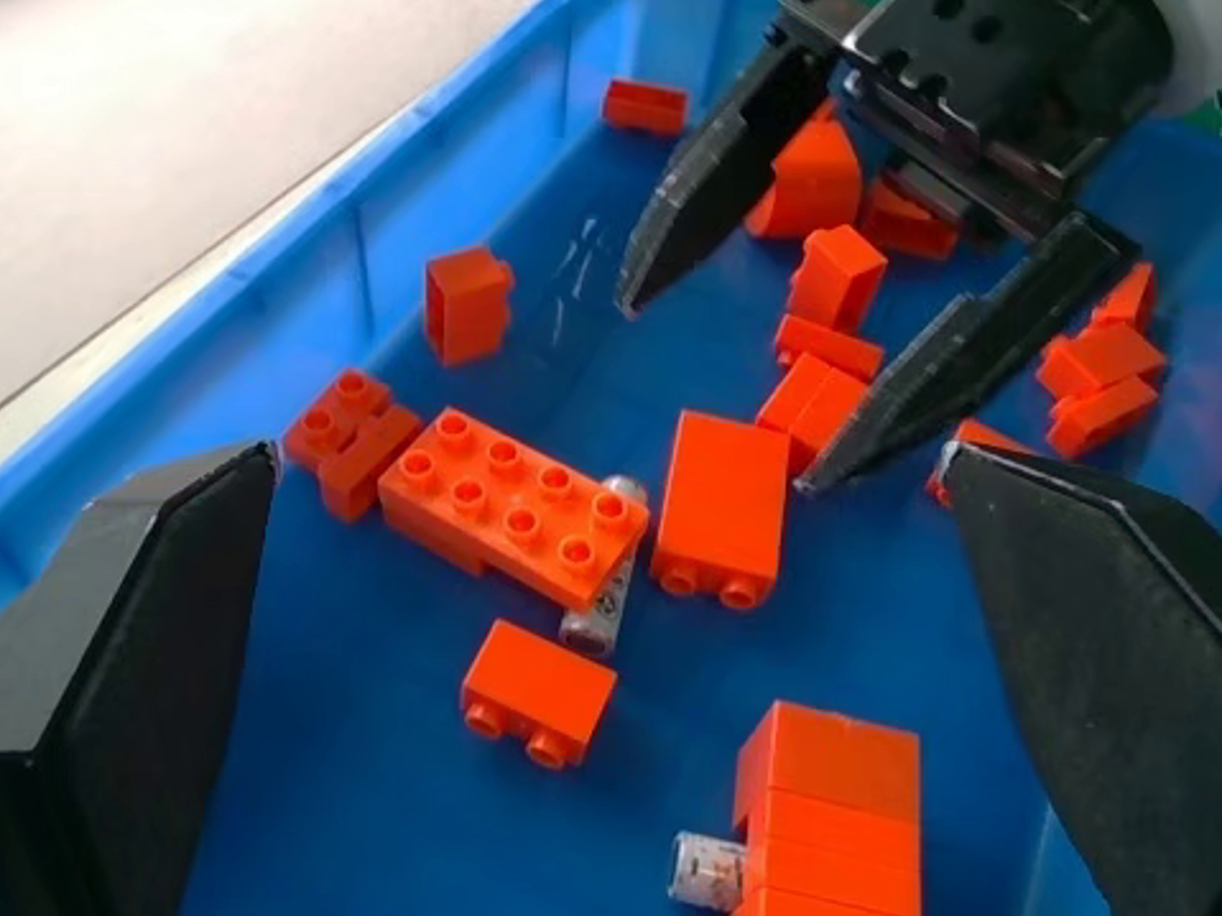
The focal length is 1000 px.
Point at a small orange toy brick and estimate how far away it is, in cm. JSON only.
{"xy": [539, 692], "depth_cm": 20.4}
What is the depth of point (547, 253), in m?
0.304
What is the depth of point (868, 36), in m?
0.193
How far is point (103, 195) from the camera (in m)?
0.310
